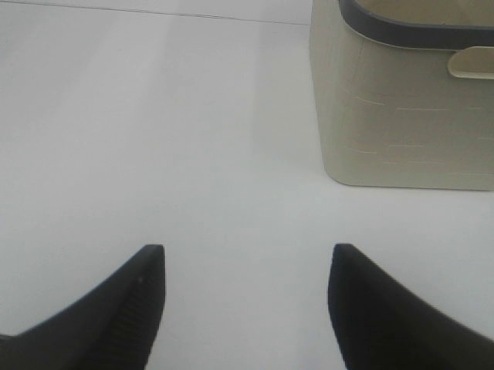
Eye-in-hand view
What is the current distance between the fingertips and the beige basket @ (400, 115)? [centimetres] 29.5 cm
